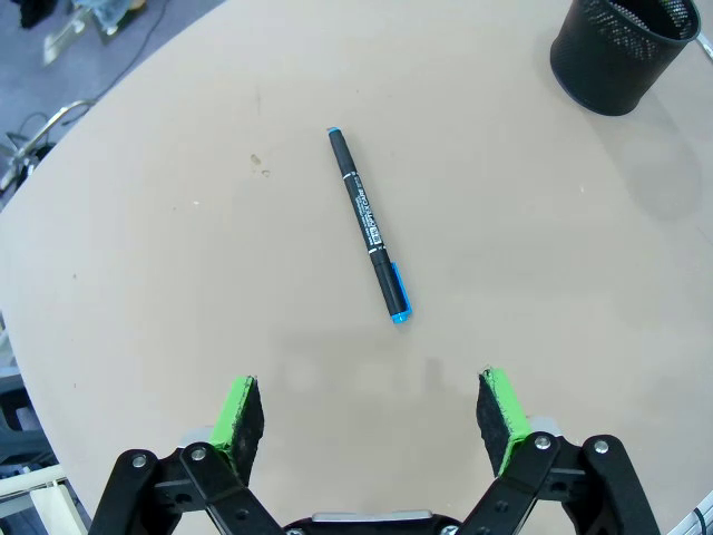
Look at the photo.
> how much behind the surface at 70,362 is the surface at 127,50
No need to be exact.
around 1119 mm
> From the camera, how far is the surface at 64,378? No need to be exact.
around 281 mm
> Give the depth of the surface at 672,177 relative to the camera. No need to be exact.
around 225 mm
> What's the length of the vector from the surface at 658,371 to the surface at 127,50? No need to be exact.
around 2003 mm
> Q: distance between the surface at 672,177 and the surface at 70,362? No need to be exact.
around 503 mm
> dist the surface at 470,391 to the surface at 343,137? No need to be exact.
around 181 mm
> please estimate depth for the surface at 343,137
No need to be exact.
around 256 mm
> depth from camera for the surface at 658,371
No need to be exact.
around 215 mm
